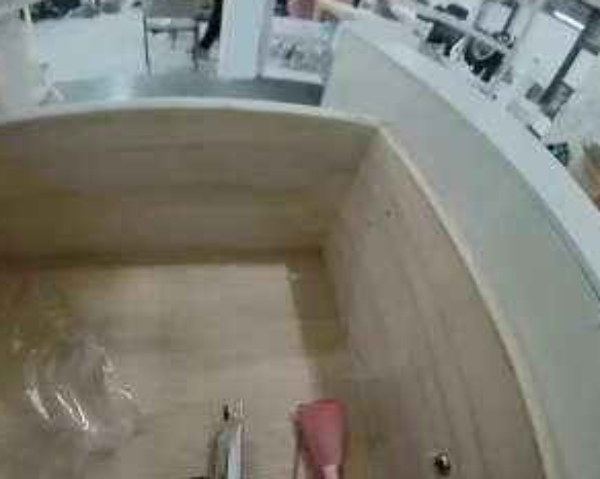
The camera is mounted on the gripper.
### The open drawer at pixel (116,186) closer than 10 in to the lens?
yes

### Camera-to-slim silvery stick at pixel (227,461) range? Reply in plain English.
The image puts the slim silvery stick at pixel (227,461) at a depth of 3.7 in.

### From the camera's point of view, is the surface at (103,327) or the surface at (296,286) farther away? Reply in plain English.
Ranking the surface at (296,286) and the surface at (103,327) by depth, the farther comes out as the surface at (296,286).

